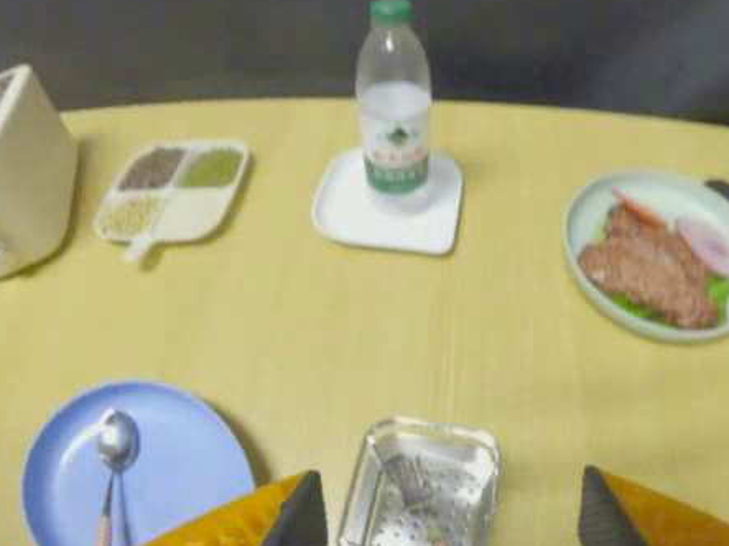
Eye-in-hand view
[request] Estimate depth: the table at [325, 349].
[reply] roughly 0.439 metres
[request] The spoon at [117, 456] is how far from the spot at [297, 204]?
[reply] roughly 0.329 metres
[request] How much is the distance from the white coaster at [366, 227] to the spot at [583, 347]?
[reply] roughly 0.237 metres
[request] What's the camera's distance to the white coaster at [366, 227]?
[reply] roughly 0.514 metres
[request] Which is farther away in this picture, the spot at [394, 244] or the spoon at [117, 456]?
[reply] the spot at [394, 244]
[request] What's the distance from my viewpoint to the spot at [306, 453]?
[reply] roughly 0.380 metres
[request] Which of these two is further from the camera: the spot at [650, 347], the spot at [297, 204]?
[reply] the spot at [297, 204]
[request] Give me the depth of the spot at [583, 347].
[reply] roughly 0.410 metres
